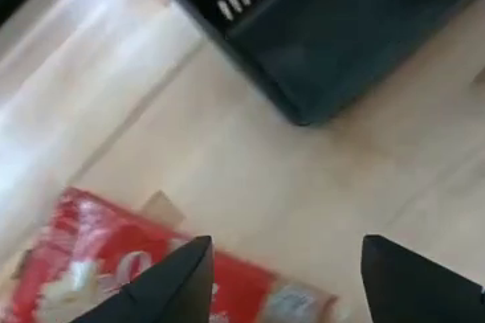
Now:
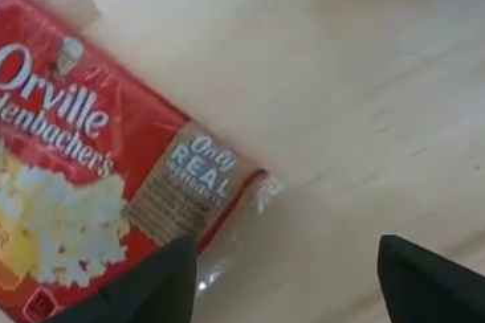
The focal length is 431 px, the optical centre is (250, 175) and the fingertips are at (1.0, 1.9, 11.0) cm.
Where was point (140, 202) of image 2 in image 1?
out of view
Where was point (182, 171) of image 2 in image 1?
[279, 312]
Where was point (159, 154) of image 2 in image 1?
[259, 304]
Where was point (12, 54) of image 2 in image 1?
[134, 259]
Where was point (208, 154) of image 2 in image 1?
[294, 295]
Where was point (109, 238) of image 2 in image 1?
out of view
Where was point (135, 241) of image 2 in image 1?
out of view
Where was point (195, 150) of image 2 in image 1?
[284, 295]
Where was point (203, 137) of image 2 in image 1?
[288, 285]
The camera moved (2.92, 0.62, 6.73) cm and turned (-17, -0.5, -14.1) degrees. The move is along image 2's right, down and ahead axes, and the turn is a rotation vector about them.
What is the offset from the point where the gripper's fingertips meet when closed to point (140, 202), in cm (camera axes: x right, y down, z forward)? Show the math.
In image 1: out of view, so can't triangulate
Depth ~ 14.5 cm
Right of the camera = (x - centre x) * depth / focal length = (140 - 250) * 14.5 / 431 = -3.7 cm
Down from the camera = (y - centre y) * depth / focal length = (202 - 175) * 14.5 / 431 = 0.9 cm
From the fingertips = (right, down, depth) - fingertips = (-3.7, 0.9, 14.5) - (1.0, 1.9, 11.0) = (-4.7, -1.0, 3.5) cm
Between the fingers? no
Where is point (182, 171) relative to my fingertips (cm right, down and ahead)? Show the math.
In image 1: (279, 312)
Lens distortion: small
With the camera's turn undone = (279, 312) rotated by (17, 0.5, 14.1) degrees = (264, 184)
Shift in x = 264 - 182 = 82 px
Pixels from centre = 264 - 250 = 14 px
Depth = (focal length * move right - pixels from centre * move ahead) / shift = (431 * 2.92 - 14 * 6.73) / 82 = (1258.52 - 94.22) / 82 = 1164.3 / 82 = 14.2 cm
Right of the camera = (x - centre x) * depth / focal length = (182 - 250) * 14.2 / 431 = -2.2 cm
Down from the camera = (y - centre y) * depth / focal length = (171 - 175) * 14.2 / 431 = -0.1 cm
From the fingertips = (right, down, depth) - fingertips = (-2.2, -0.1, 14.2) - (1.0, 1.9, 11.0) = (-3.2, -2.0, 3.2) cm
Between the fingers? no
